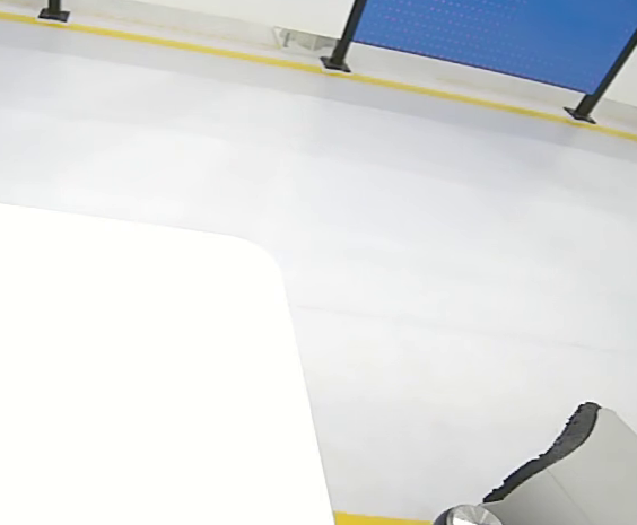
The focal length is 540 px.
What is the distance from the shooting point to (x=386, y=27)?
9.704 ft

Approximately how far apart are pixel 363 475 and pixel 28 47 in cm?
216.1

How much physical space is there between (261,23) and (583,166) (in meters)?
1.680

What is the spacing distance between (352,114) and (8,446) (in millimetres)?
2446

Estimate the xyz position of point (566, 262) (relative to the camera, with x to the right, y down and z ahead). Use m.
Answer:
(0.842, 0.019, 2.196)

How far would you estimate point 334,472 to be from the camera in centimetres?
116.3

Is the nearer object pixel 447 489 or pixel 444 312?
pixel 447 489

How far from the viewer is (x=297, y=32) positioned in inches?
113.06

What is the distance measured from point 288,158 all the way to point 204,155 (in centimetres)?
32.9

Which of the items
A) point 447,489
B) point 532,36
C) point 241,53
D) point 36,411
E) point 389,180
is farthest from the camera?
point 532,36

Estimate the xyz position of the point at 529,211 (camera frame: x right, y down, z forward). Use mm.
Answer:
(781, -176, 2422)

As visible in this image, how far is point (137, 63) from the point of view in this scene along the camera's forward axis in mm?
2365

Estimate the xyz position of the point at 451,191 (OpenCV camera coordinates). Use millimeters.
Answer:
(470, -252, 2342)

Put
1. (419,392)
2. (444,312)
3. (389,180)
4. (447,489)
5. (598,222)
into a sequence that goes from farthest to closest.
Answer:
(598,222), (389,180), (444,312), (419,392), (447,489)

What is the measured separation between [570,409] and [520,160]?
57.95 inches

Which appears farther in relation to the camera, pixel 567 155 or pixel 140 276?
pixel 567 155

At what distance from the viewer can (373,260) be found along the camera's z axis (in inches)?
70.63

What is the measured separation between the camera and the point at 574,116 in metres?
3.518

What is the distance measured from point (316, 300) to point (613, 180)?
2024mm

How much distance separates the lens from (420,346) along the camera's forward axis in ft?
5.145

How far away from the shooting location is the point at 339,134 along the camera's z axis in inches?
95.26

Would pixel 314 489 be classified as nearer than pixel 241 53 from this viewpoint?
Yes

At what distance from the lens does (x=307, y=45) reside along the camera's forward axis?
2.919 meters
